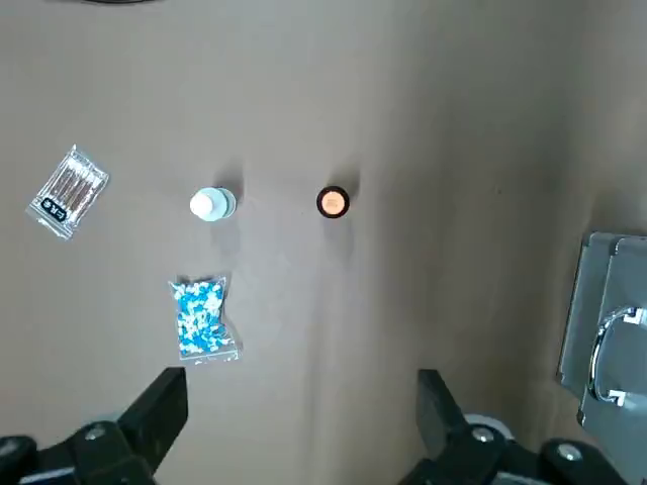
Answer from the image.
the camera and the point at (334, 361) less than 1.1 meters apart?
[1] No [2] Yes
2
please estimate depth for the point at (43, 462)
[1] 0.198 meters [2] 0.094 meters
2
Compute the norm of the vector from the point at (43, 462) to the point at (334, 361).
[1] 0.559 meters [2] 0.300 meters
1
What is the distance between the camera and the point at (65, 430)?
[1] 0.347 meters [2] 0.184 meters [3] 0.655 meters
3
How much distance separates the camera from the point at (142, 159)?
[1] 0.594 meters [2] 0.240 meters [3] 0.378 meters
1
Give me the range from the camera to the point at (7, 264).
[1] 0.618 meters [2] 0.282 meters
1
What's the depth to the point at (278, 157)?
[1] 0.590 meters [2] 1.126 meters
1
